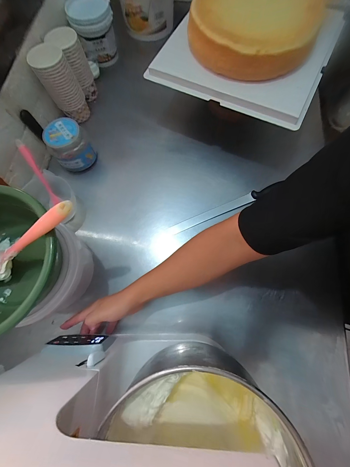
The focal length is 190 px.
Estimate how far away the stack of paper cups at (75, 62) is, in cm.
53.4
